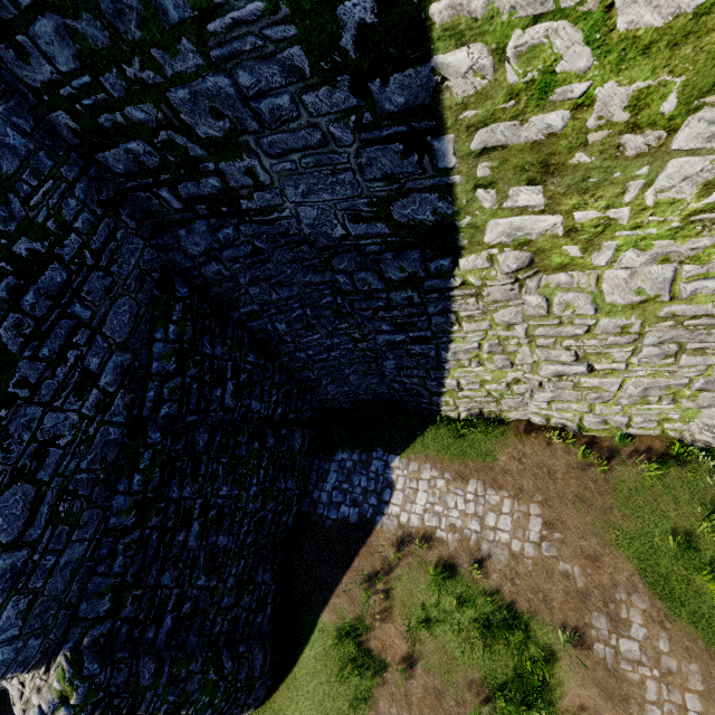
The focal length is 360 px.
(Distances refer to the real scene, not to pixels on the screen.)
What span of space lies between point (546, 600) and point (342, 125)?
10066mm

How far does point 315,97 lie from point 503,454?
8873 millimetres

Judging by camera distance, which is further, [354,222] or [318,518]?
[318,518]

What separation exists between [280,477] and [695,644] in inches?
374

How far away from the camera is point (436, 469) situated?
993cm

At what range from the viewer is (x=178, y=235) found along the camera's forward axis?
287 inches

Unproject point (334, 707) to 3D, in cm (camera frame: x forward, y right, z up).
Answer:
(873, -56, -855)

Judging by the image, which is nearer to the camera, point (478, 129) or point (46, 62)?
point (478, 129)

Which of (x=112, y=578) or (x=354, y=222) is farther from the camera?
(x=112, y=578)

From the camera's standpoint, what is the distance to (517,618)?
803 cm

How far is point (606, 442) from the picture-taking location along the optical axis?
8.84 m

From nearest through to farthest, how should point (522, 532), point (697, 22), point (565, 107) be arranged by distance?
point (697, 22) < point (565, 107) < point (522, 532)

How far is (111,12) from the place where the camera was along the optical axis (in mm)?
3990

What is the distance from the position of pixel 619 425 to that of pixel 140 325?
35.6 ft

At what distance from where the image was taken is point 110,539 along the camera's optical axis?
6.83 meters

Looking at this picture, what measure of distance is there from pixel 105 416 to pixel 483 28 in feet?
26.2

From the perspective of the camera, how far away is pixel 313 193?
568cm

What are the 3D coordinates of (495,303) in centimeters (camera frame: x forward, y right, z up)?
(671, 259, 102)

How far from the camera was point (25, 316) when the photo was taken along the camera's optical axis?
5.54 meters

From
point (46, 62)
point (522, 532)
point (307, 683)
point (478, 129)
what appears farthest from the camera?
point (307, 683)

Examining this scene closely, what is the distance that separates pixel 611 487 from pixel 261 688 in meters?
10.0

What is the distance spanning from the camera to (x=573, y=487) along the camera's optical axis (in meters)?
8.65

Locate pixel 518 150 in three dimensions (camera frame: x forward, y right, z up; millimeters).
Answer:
(4309, 1946, 2498)
